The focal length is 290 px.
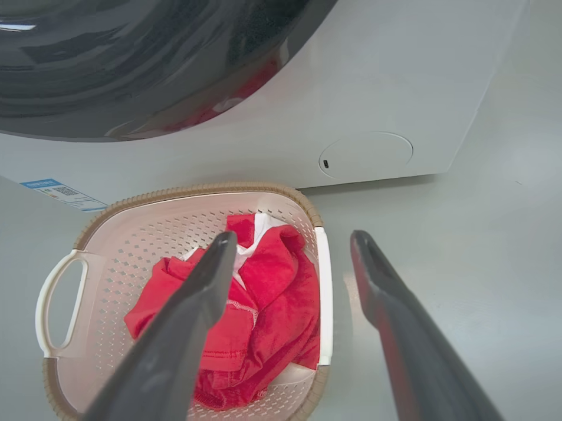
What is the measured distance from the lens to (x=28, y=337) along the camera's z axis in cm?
52.5

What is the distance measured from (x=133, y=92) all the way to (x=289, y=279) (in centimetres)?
21.6

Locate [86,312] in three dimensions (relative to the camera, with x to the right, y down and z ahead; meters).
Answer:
(-0.219, 0.115, 0.331)

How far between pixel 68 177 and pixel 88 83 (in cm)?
23.3

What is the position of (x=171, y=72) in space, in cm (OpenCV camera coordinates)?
(-7.9, -10.1, 22.5)

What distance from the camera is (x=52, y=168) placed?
39.8cm

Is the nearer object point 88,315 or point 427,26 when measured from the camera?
point 427,26

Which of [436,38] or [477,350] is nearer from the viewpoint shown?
[436,38]

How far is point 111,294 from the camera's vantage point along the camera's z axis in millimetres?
357

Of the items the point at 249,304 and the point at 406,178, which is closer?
the point at 249,304

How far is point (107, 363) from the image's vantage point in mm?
322

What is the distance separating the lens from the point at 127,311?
36.8cm

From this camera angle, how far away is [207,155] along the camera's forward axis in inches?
13.78

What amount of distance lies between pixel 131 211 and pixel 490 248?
16.94 inches

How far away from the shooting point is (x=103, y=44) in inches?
8.55

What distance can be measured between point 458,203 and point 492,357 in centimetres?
18.7

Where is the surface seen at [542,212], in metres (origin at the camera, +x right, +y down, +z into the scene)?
(0.316, 0.002, 0.320)

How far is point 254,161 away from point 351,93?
0.141 meters

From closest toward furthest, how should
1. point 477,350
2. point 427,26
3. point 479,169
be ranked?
1. point 427,26
2. point 477,350
3. point 479,169

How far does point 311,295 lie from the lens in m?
0.304

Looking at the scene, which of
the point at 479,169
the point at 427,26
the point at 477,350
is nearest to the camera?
the point at 427,26

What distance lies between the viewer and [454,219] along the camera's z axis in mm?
354

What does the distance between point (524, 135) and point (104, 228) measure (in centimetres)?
55.1
